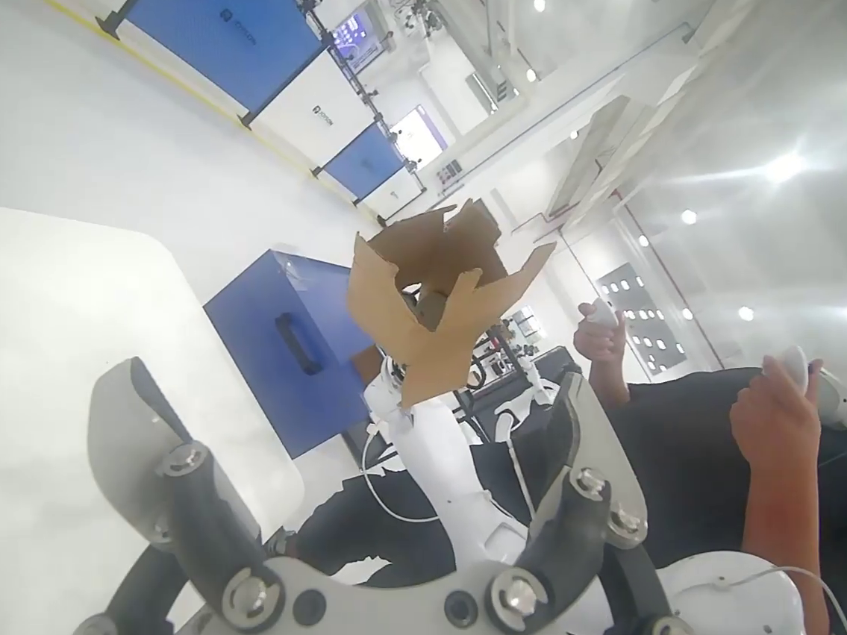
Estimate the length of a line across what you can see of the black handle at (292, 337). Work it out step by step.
Physical size ≈ 14.0 cm
Opposite edges: (280, 315), (314, 374)
Apparent size = √((314 - 280)² + (374 - 315)²) = 68 px
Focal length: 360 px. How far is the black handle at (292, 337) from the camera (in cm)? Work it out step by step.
Distance = focal length × physical size / apparent size = 360 × 14.0 / 68 = 74.1 cm
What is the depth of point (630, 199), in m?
6.073
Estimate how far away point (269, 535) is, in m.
0.557
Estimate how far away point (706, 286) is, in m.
5.311
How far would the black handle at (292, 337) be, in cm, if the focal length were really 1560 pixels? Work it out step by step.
Distance = focal length × physical size / apparent size = 1560 × 14.0 / 68 = 321.2 cm
